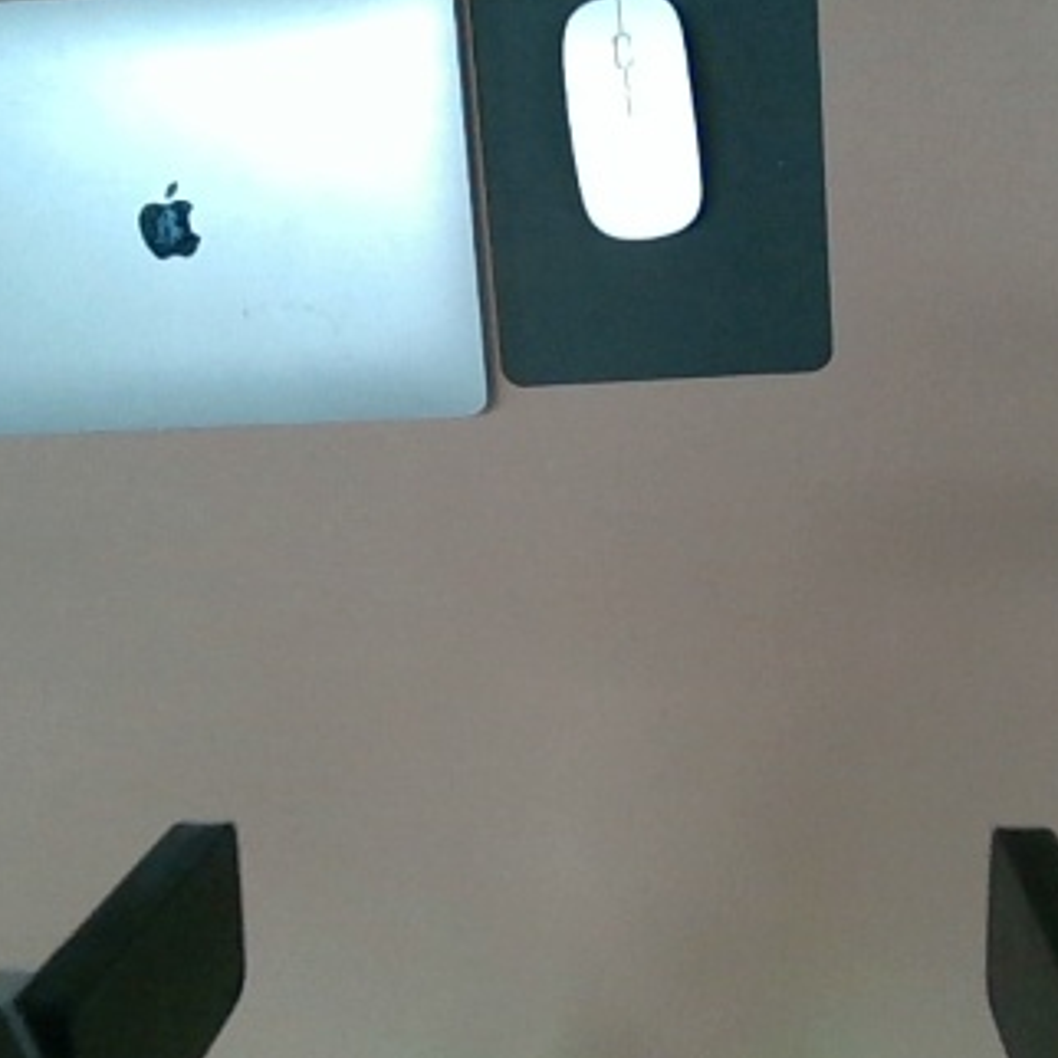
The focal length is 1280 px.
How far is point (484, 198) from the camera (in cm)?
61.8
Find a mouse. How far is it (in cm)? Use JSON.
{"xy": [622, 44], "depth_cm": 59.2}
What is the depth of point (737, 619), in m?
0.65
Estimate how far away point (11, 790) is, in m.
0.69
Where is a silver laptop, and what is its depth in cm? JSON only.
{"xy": [162, 208], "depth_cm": 61.9}
